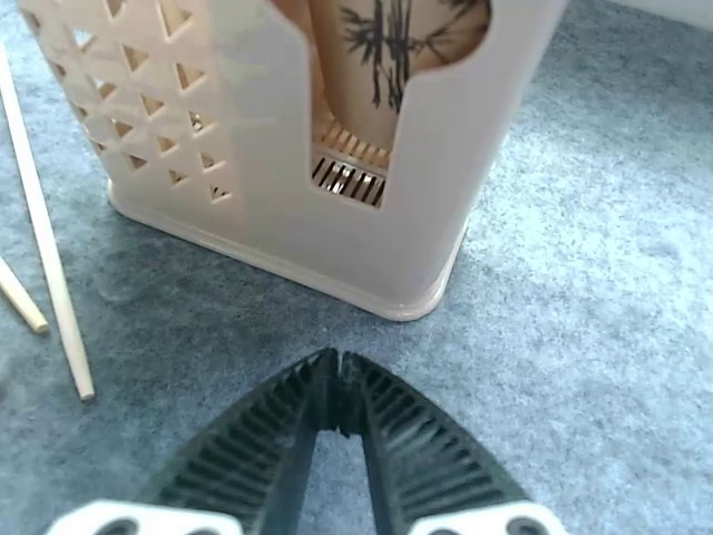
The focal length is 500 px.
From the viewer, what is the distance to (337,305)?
0.189m

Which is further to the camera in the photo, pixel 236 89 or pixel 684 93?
pixel 684 93

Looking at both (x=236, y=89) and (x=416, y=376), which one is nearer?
(x=236, y=89)

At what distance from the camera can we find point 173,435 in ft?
0.517

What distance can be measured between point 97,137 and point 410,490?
0.509 feet

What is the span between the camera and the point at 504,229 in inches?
8.63

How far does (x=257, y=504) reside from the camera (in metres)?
0.078

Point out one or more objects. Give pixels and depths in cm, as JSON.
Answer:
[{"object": "cup", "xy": [390, 45], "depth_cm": 10.7}, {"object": "basket", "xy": [279, 167], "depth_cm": 14.6}]

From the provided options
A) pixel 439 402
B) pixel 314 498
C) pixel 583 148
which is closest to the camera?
pixel 314 498

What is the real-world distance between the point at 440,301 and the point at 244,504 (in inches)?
5.09

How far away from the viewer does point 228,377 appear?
17.0cm

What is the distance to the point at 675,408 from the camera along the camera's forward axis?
18.2 cm

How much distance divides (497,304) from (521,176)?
74 mm

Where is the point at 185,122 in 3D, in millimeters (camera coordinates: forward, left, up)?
(145, 53, 42)

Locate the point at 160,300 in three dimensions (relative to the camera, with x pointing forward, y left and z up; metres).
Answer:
(0.182, 0.075, -0.012)

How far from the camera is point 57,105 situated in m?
0.230

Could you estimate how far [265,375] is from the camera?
6.74 inches

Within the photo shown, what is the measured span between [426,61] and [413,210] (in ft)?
0.141
